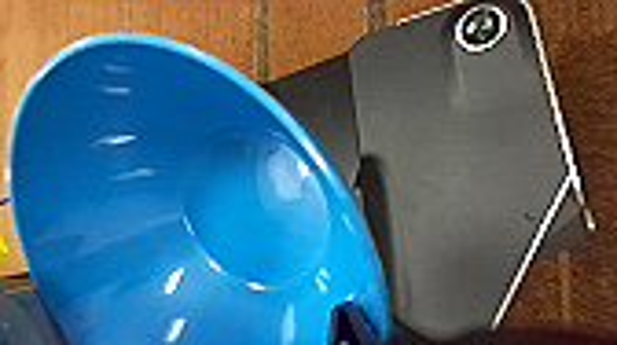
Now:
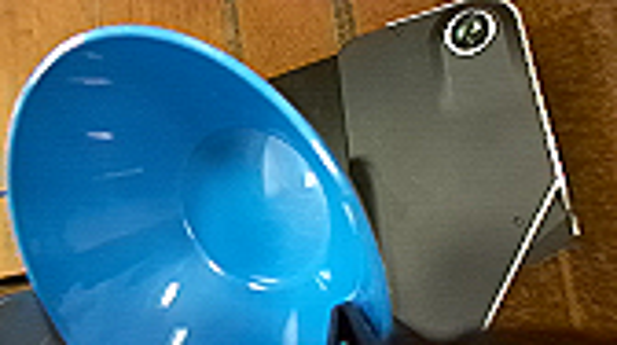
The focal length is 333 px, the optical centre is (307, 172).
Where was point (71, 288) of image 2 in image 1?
[96, 302]
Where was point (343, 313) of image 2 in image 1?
on the gripper
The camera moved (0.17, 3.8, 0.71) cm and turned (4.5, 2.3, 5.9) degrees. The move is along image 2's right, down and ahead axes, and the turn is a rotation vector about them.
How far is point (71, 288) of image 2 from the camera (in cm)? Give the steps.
Match in image 1: (96, 302)
Lens distortion: small
Corrected for the turn = (96, 302) rotated by (-4.5, -2.3, -5.9) degrees = (85, 361)
Disparity in y = 361 − 288 = 73 px
Pixels from centre = 361 − 172 = 189 px
Depth = (focal length × move down − pixels from centre × move ahead) ÷ disparity = (333 × 3.8 − 189 × 0.71) ÷ 73 = (1265.4 − 134.19) ÷ 73 = 1131.21 ÷ 73 = 15.5 cm
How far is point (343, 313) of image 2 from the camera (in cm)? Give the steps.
Match in image 1: it moves with the camera, so can't triangulate
Depth by eye ≈ 10.8 cm
